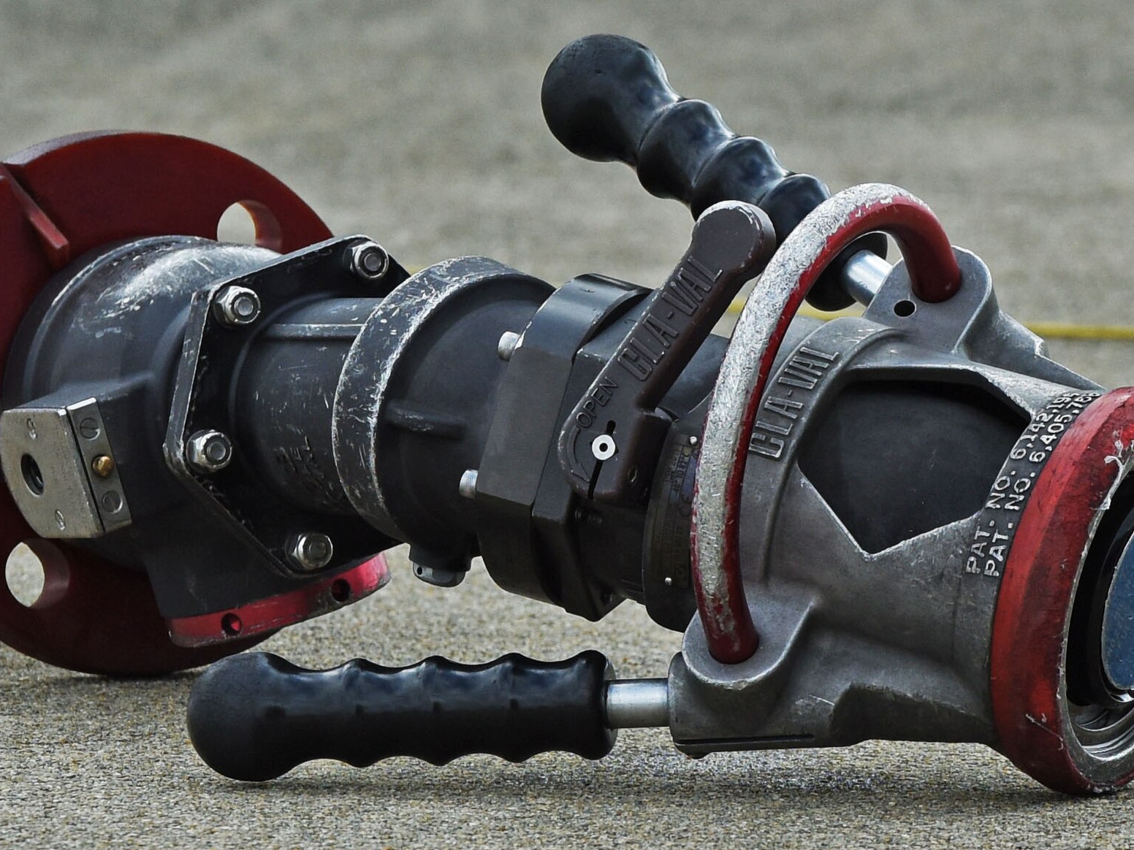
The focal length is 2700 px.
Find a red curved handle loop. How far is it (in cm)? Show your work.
Pixel: (756, 373)
Edge pixels: (708, 645), (874, 185)
Size in pixels = √((874 − 708)² + (645 − 185)²) = 489 px
Actual size ≈ 14.6 cm
Depth = focal length × actual size / size in pixels = 2700 × 14.6 / 489 = 80.6 cm
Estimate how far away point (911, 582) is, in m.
0.81
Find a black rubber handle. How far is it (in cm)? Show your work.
Pixel: (394, 712)
Edge pixels: (186, 718), (601, 703)
Size in pixels = √((601 − 186)² + (718 − 703)²) = 415 px
Actual size ≈ 13.4 cm
Depth = focal length × actual size / size in pixels = 2700 × 13.4 / 415 = 87.2 cm
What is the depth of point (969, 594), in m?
0.80
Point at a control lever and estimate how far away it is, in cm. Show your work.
Pixel: (660, 355)
Edge pixels: (578, 493), (747, 204)
Size in pixels = √((747 − 578)² + (493 − 204)²) = 335 px
Actual size ≈ 10.5 cm
Depth = focal length × actual size / size in pixels = 2700 × 10.5 / 335 = 84.6 cm
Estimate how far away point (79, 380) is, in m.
0.97
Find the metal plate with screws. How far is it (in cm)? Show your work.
Pixel: (62, 469)
Edge pixels: (24, 407), (100, 534)
Size in pixels = √((100 − 24)² + (534 − 407)²) = 148 px
Actual size ≈ 5.2 cm
Depth = focal length × actual size / size in pixels = 2700 × 5.2 / 148 = 94.9 cm
